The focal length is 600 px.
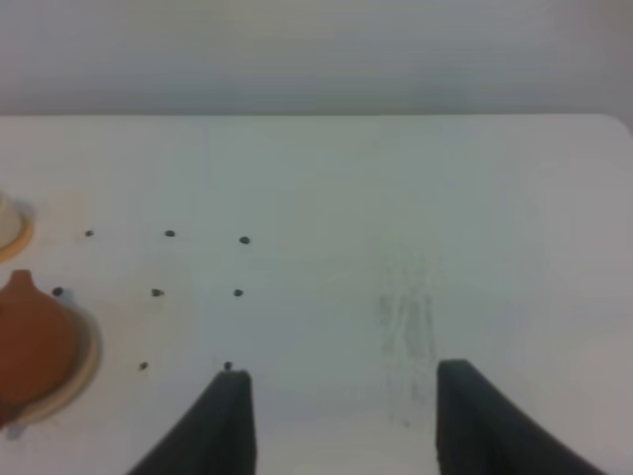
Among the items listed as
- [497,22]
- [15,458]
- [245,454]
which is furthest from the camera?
[497,22]

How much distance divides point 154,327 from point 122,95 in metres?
0.35

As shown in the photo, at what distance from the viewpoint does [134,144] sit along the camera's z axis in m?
0.67

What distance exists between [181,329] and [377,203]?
0.742 ft

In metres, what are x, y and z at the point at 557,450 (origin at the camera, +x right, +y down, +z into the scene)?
(0.033, 0.029, 0.084)

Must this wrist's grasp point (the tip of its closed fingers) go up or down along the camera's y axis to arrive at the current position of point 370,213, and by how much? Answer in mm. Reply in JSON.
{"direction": "up", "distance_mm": 55}

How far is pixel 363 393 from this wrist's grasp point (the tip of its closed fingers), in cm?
34.7

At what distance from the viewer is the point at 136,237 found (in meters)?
0.57

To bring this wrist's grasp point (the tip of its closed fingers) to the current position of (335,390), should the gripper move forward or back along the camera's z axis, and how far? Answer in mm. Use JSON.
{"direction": "forward", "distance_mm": 337}

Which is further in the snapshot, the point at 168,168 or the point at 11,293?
the point at 168,168

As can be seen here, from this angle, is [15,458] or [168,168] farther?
[168,168]

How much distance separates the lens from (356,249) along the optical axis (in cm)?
55.5

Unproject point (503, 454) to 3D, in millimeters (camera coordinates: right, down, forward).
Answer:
(25, 29, 82)

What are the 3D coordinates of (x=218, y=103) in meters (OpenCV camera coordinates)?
(-0.123, -0.165, 0.736)

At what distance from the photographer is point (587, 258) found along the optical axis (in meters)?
0.54

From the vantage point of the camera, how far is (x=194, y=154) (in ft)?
2.15

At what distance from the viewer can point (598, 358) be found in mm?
472

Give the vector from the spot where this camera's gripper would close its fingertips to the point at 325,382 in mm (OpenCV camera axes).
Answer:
(3, 80, 342)

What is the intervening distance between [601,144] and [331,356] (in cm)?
39.2

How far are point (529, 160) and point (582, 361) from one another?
243 mm

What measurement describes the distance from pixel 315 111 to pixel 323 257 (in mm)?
257

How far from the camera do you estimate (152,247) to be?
56.3cm

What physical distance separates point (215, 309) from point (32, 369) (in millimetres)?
146

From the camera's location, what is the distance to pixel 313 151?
2.152ft

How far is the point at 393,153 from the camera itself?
65.0 centimetres

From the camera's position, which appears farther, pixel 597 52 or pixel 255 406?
pixel 597 52

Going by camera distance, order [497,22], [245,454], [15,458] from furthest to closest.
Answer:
[497,22] > [15,458] > [245,454]
